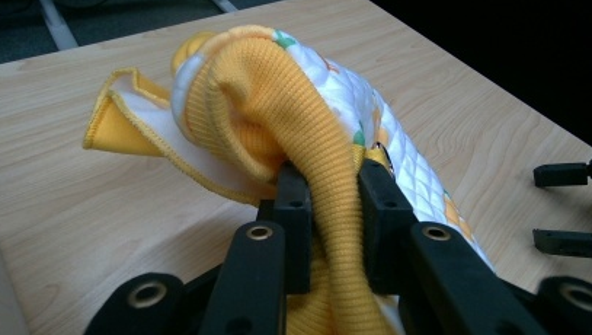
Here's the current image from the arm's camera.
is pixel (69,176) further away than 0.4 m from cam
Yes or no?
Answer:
no
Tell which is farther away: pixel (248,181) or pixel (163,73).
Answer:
pixel (163,73)
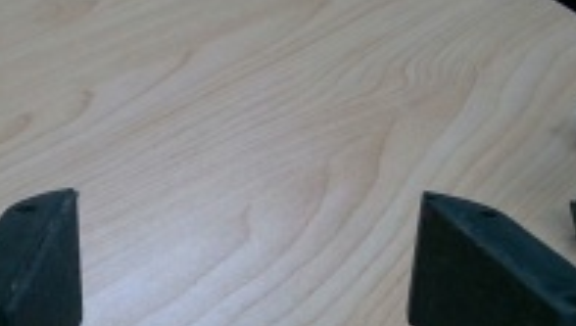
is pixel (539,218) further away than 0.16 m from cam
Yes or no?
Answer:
yes
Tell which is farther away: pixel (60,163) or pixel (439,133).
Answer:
pixel (439,133)
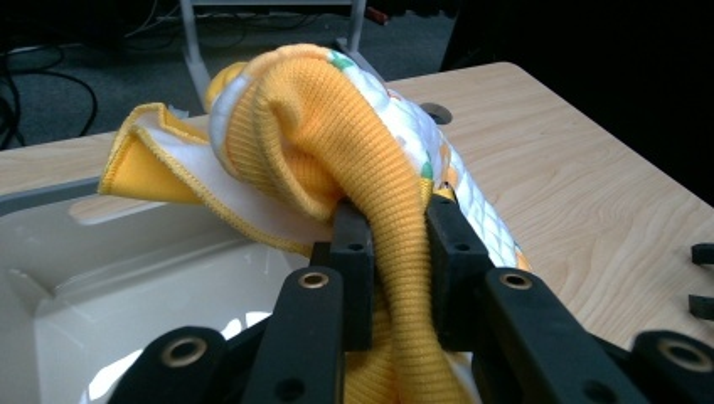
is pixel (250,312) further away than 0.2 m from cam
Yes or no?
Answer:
yes
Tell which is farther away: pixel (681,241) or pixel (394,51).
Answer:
pixel (394,51)
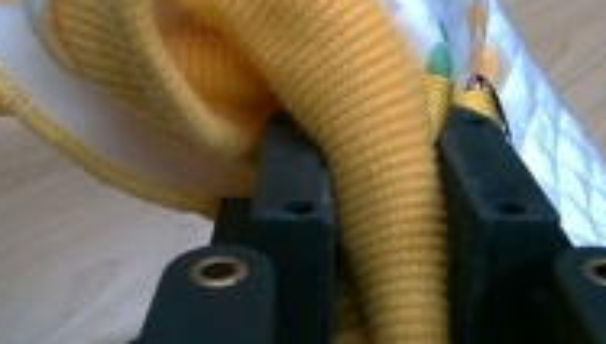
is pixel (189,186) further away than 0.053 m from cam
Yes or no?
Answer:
yes
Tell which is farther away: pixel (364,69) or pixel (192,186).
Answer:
pixel (192,186)
